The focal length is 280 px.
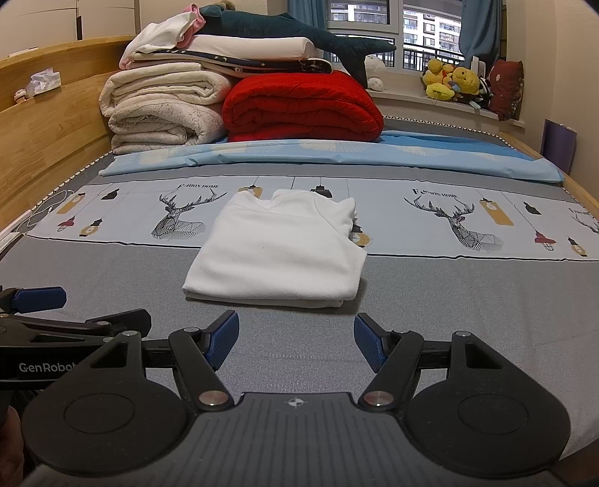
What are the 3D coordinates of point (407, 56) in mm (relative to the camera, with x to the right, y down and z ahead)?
(883, -1551, 1707)

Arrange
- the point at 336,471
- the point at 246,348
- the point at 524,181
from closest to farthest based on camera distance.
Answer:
the point at 336,471, the point at 246,348, the point at 524,181

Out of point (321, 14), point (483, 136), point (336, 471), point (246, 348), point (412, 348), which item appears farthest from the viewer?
point (321, 14)

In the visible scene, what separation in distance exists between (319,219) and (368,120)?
2.053ft

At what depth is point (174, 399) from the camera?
0.174ft

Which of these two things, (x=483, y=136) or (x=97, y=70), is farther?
(x=483, y=136)

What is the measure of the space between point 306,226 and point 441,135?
103.0 centimetres

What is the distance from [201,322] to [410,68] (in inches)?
92.52

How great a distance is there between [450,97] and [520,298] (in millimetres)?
1321

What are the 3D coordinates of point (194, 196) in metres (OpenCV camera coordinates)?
(-0.255, -0.137, 0.652)

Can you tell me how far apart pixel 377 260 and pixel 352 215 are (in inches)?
3.45

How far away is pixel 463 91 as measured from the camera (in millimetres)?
1180

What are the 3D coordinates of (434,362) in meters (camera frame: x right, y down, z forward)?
(0.044, 0.035, 0.076)

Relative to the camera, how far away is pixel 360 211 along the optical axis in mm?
564

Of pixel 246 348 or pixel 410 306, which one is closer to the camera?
pixel 246 348

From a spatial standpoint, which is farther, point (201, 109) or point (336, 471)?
point (201, 109)

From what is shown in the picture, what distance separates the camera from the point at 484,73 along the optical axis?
1291mm

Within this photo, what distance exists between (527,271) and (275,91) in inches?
34.42

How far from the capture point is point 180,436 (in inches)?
1.69

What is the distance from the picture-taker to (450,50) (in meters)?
1.557

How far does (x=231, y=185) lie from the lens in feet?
2.257

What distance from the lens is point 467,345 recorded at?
7.5 cm

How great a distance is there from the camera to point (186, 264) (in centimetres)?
44.9
